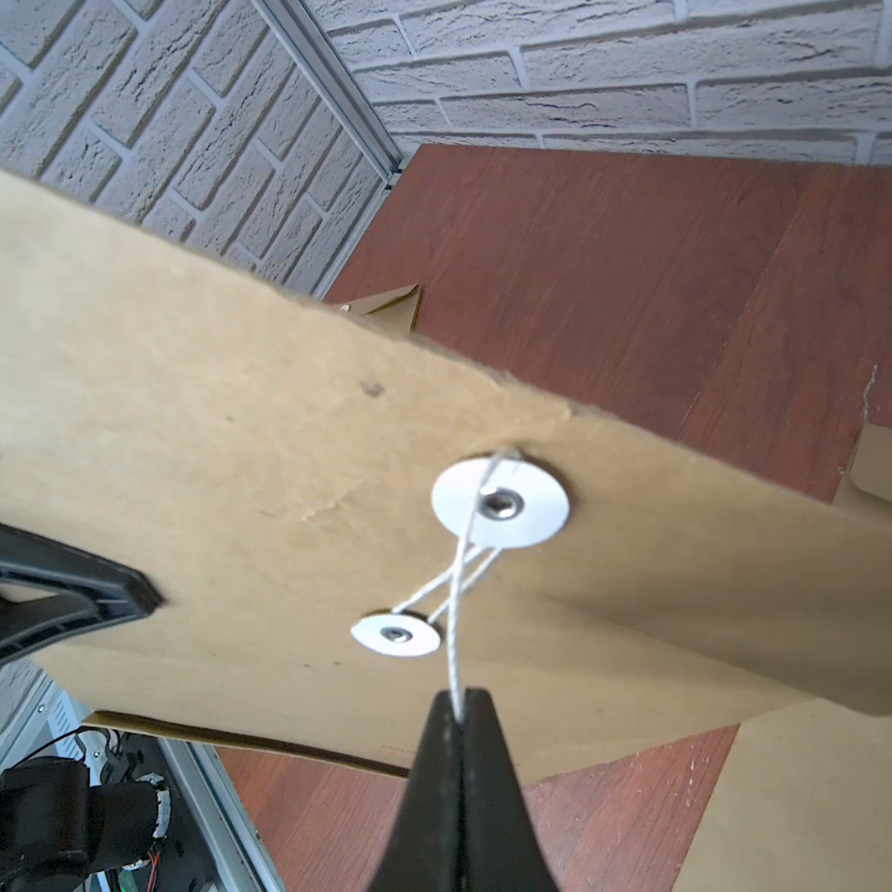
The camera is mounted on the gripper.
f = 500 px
Input: up or down, gripper frame, gripper line to the white disc at (520, 515), how far
Output: On the wrist cam picture, the white disc at (520, 515) is away from where the fingers aim, vertically, by 41 mm up.
Input: Could you work out how far sideways the hand needs to shift to line up with the white disc at (520, 515)?
Output: To be in line with the white disc at (520, 515), the fingertips should slide 8 mm to the right.
